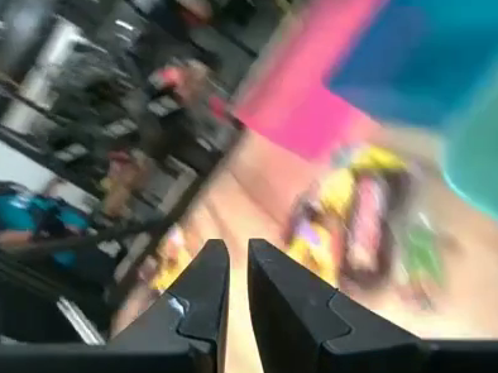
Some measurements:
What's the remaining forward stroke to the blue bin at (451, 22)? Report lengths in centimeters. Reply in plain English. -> Measured along the approach axis, the fingertips are short of the blue bin at (451, 22) by 31.4 centimeters.
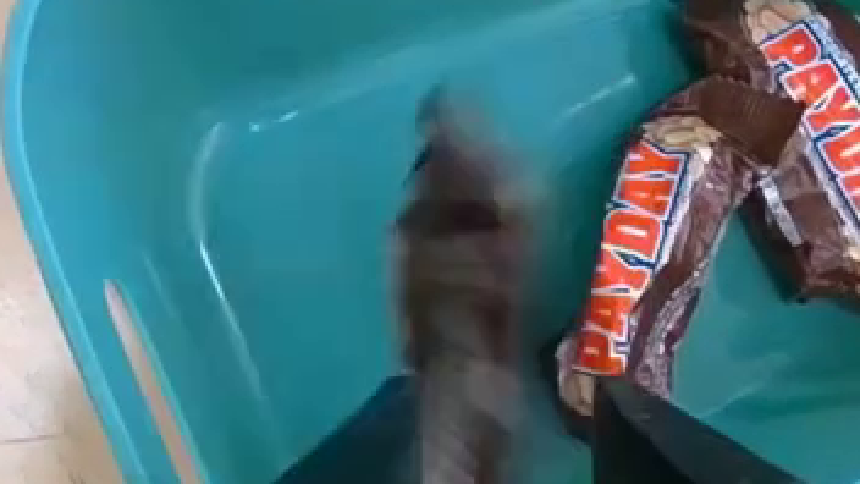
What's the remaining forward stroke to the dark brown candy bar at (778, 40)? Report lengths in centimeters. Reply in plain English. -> Measured along the approach axis, the fingertips are short of the dark brown candy bar at (778, 40) by 10.6 centimeters.
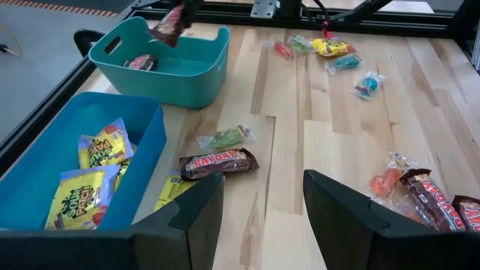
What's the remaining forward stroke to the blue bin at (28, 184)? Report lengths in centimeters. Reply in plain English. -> Measured along the approach axis, the fingertips are short of the blue bin at (28, 184) by 14.0 centimeters.
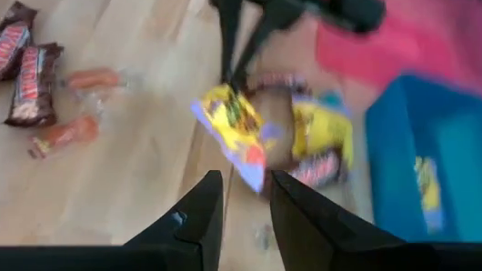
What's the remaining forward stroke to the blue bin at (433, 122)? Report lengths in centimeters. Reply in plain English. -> Measured along the approach axis, the fingertips are short of the blue bin at (433, 122) by 26.6 centimeters.
